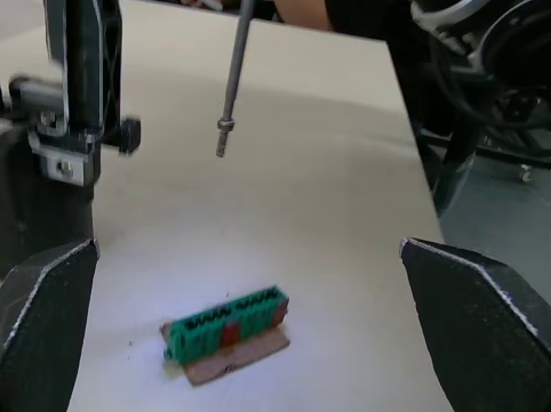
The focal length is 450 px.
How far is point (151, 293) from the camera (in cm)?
18.4
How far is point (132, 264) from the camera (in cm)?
19.8
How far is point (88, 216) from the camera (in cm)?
18.5
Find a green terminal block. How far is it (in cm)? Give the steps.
Position in the image: (214, 329)
Edge pixels: (167, 347), (287, 303)
Apparent size = √((287 − 167)² + (347 − 303)²) = 128 px
Real size ≈ 4.8 cm
Distance = focal length × real size / apparent size = 450 × 4.8 / 128 = 16.9 cm
